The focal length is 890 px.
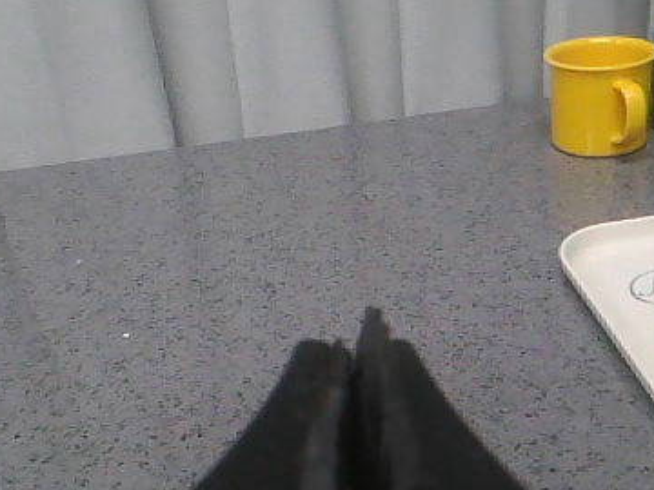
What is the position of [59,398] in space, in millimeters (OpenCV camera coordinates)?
(-129, 74, 440)

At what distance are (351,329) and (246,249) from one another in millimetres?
122

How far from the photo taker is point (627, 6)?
73.3 cm

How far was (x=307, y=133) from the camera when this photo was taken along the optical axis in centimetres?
73.6

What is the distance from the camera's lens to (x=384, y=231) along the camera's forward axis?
561 millimetres

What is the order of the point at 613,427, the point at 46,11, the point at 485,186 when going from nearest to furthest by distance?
the point at 613,427 < the point at 485,186 < the point at 46,11

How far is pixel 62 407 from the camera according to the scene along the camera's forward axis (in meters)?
0.434

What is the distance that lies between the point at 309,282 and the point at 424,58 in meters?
0.292

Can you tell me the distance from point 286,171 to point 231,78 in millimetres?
111

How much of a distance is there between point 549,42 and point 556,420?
1.443 ft

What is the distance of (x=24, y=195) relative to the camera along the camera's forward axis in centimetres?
68.0

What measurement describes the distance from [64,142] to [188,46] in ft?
0.412

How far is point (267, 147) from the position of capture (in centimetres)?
71.6

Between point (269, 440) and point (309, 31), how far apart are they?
2.105 ft

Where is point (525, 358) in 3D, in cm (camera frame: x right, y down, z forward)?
(9.4, 5.4, 42.3)

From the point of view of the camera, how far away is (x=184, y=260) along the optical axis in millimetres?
557

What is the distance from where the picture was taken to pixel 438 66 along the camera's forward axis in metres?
0.733

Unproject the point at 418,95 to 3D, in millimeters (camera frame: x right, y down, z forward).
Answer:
(77, -126, 742)

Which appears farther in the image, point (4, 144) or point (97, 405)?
point (4, 144)

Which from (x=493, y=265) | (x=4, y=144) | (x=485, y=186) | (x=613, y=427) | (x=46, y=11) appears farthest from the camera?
(x=4, y=144)

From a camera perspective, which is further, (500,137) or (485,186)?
(500,137)

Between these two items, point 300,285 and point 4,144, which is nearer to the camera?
point 300,285

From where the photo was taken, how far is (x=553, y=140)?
655 millimetres
